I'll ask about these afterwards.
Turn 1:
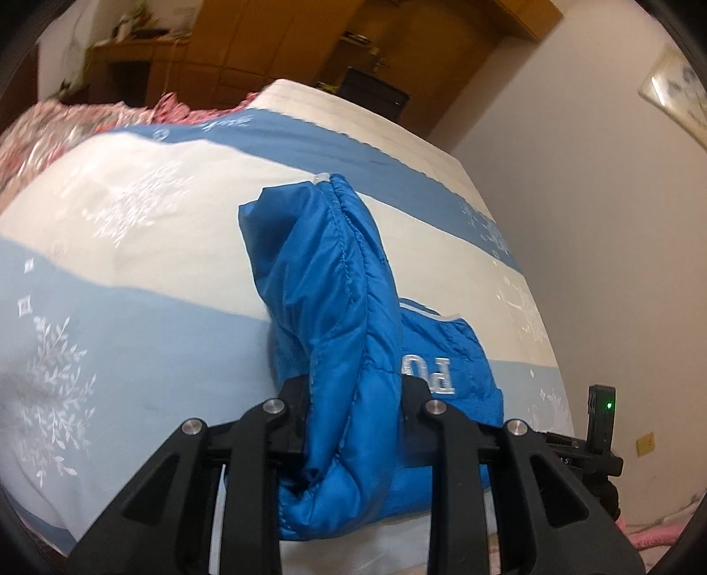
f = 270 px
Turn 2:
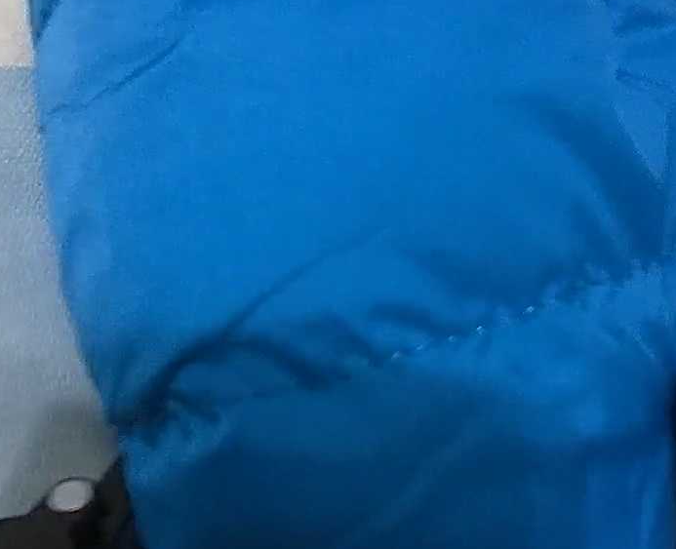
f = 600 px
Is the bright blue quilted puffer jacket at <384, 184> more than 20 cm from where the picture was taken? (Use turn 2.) no
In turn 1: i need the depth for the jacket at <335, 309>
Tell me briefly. The jacket at <335, 309> sits 9.7 cm from the camera.
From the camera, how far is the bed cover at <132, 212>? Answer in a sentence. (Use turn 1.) The distance from the camera to the bed cover at <132, 212> is 28.1 cm.
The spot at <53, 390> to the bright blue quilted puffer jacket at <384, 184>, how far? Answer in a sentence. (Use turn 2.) From the spot at <53, 390> to the bright blue quilted puffer jacket at <384, 184> it is 7.6 cm.
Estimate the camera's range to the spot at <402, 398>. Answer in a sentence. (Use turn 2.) The distance from the camera to the spot at <402, 398> is 8.3 cm.
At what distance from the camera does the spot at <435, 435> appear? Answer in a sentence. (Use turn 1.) The spot at <435, 435> lies at roughly 7.0 cm from the camera.
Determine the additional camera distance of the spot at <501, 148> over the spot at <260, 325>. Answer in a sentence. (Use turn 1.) Along the depth axis, the spot at <501, 148> lies beyond the spot at <260, 325> by 113.9 cm.
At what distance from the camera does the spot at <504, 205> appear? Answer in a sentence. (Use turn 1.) The range from the camera to the spot at <504, 205> is 133.0 cm.
